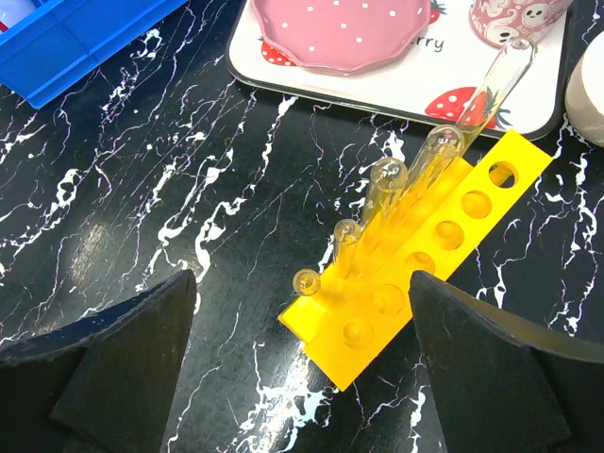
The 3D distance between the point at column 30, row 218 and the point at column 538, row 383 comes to 0.468 metres.
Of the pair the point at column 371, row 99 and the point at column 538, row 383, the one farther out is the point at column 371, row 99.
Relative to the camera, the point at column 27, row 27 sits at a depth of 0.345 metres.
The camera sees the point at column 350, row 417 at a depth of 0.324 metres.
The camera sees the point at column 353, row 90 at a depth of 0.391 metres.
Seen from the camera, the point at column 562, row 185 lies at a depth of 0.360 metres.
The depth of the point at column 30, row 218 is 0.390 metres.
